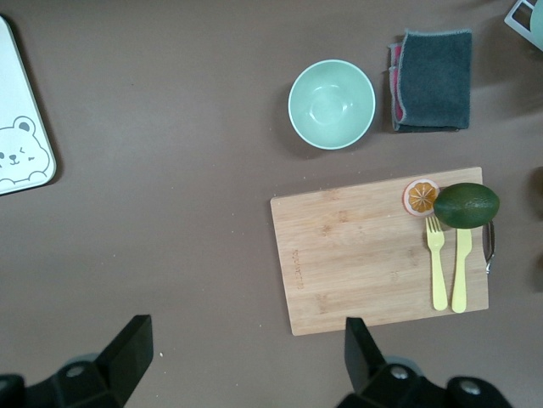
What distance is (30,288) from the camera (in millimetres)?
569

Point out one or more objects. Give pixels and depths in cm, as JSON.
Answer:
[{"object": "dried orange slice", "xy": [422, 195], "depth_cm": 50.1}, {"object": "avocado", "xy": [466, 205], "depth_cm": 45.0}]

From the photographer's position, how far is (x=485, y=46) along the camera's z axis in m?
0.480

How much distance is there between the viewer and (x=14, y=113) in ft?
1.686

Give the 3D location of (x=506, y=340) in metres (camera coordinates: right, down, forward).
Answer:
(0.398, 0.231, 0.557)

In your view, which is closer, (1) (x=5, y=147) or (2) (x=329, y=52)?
(2) (x=329, y=52)

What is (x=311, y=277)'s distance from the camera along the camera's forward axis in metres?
0.535

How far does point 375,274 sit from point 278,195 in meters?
0.203

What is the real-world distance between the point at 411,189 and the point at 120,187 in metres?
0.462

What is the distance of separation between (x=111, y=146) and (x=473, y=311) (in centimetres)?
65.8

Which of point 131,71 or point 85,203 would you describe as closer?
point 131,71

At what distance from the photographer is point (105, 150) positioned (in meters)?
0.524

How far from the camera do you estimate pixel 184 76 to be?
1.645ft

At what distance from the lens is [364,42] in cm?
48.5

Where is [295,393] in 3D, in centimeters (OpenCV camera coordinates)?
(4.0, 33.9, 58.8)

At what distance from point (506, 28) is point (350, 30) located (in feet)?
0.743

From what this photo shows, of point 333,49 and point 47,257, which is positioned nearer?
point 333,49

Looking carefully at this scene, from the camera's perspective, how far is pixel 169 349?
58.1 centimetres
